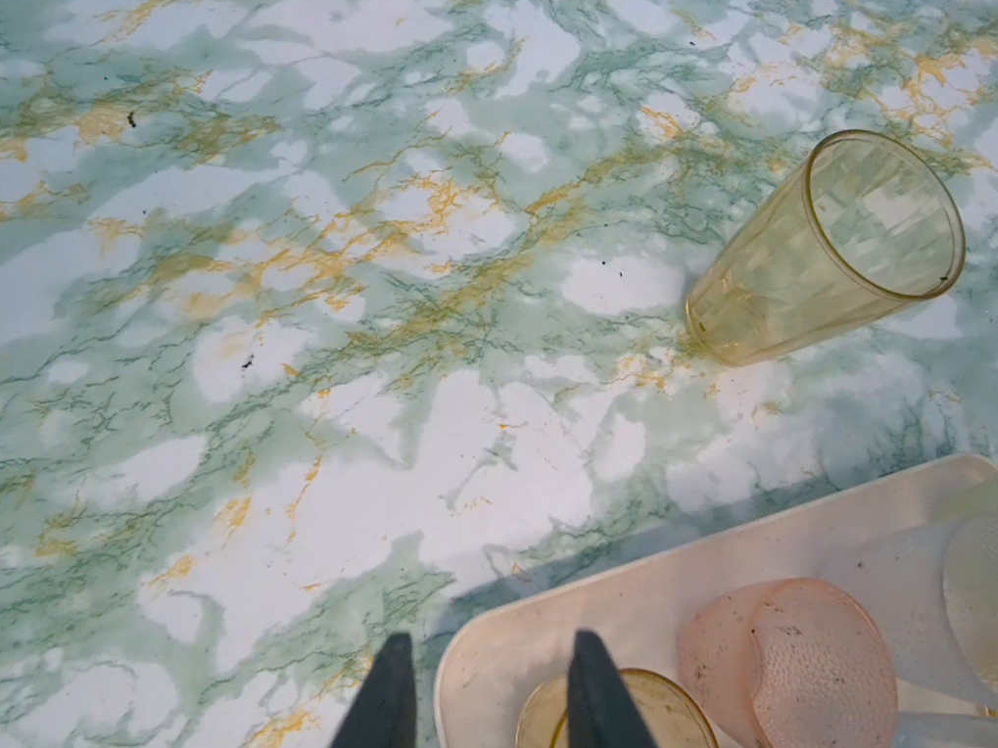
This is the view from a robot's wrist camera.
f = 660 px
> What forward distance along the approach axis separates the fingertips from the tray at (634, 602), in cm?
17.8 cm
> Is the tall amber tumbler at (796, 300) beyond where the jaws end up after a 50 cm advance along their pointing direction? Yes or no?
no
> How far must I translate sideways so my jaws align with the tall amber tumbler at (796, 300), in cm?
right: 15.2 cm
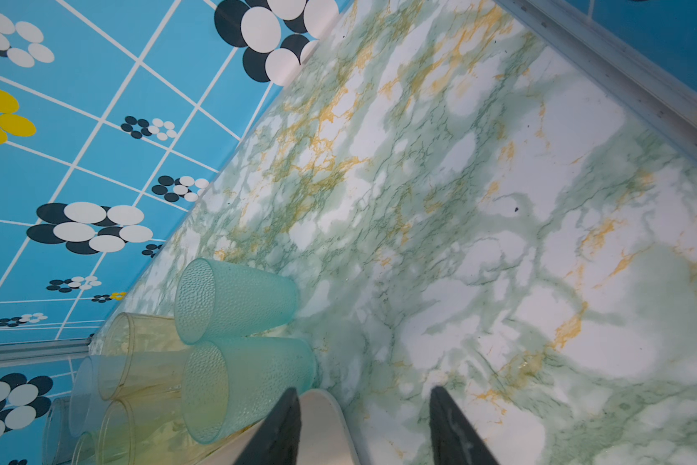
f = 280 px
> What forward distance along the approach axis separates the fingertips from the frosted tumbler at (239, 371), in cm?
10.6 cm
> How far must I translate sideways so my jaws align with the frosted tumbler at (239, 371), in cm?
left: 10.4 cm
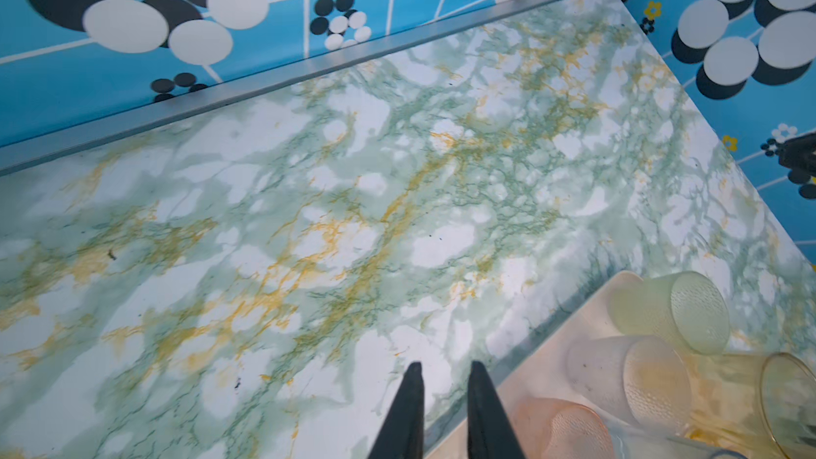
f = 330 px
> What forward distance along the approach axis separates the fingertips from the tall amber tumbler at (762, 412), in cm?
10.2 cm
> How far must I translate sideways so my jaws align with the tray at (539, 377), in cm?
right: 10.8 cm
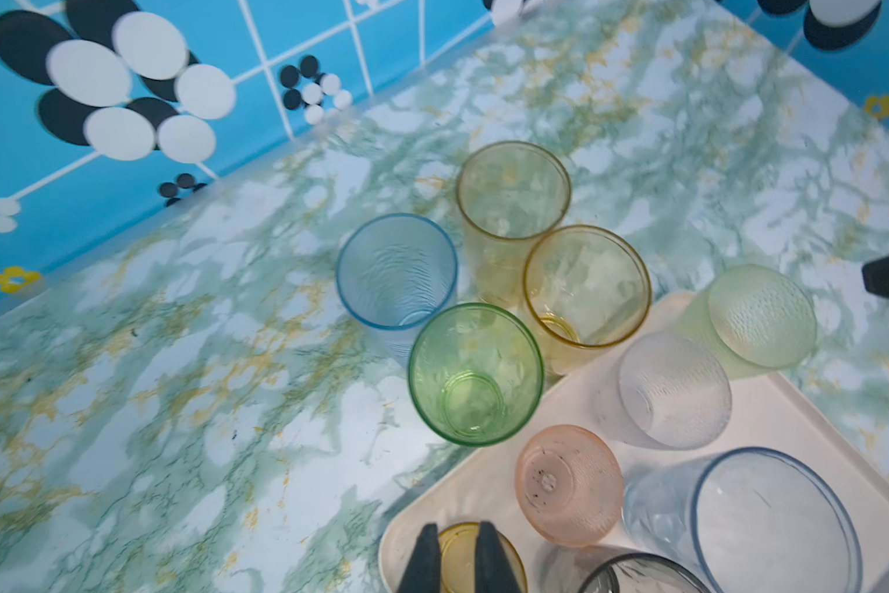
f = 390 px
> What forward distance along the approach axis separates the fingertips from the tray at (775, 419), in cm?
21.2 cm
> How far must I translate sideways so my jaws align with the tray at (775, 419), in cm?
right: 29.1 cm
